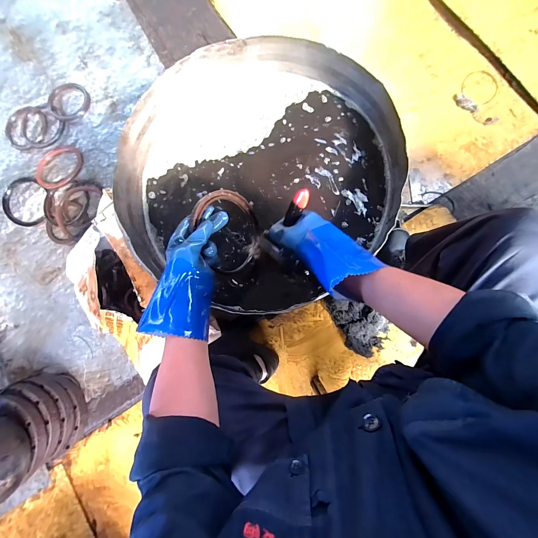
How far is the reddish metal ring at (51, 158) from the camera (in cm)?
88.4
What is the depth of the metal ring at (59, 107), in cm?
92.4
